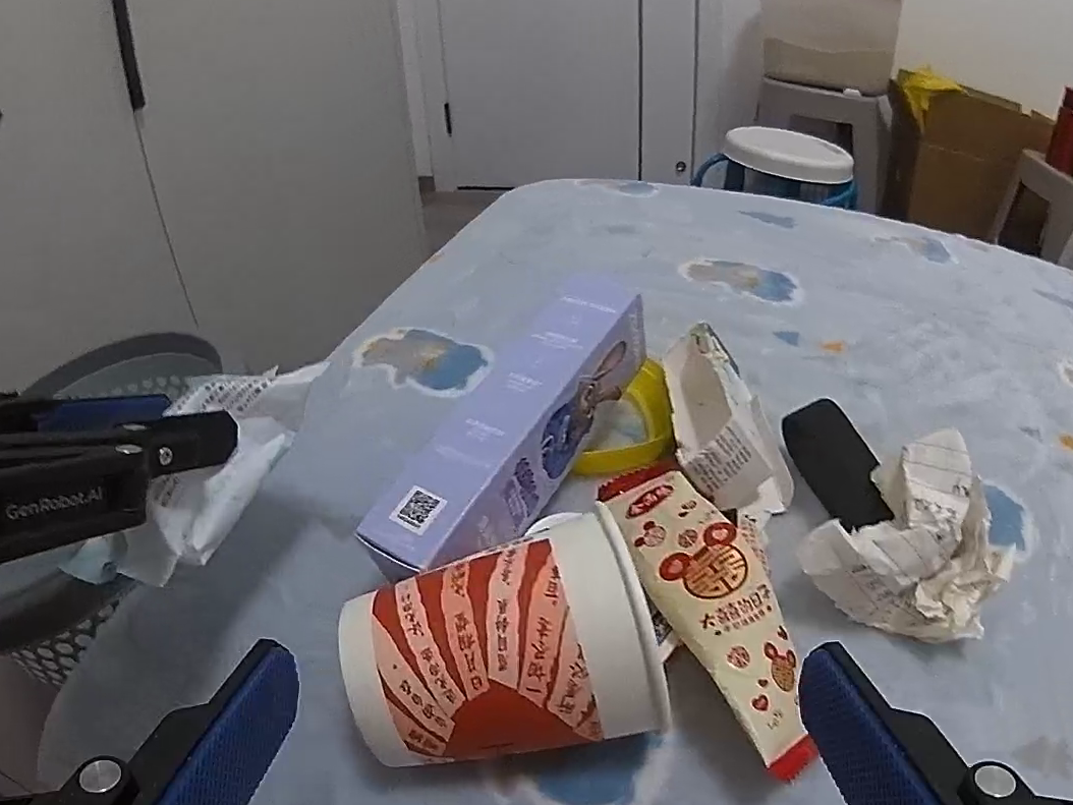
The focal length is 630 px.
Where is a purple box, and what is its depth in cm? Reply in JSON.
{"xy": [496, 462], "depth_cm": 21.1}
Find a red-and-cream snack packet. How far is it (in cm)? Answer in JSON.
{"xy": [704, 572], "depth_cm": 19.7}
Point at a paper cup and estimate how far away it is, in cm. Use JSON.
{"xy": [524, 645], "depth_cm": 14.9}
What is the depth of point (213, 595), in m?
0.233
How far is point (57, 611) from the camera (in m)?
0.209
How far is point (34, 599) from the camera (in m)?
0.203
